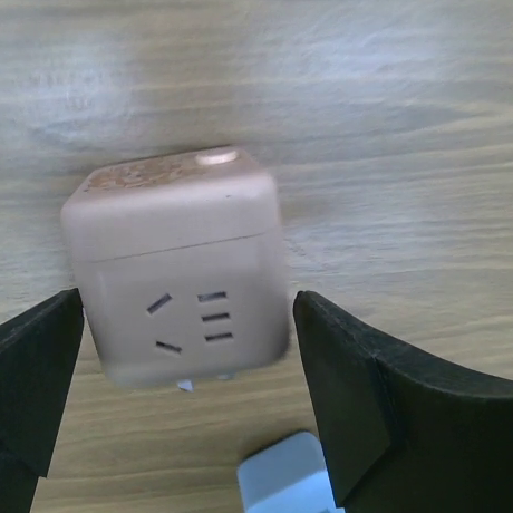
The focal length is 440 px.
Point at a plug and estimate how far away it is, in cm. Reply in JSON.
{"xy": [174, 236], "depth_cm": 10.9}
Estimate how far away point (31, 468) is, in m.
0.109
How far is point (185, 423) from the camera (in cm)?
20.2
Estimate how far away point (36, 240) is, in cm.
16.6
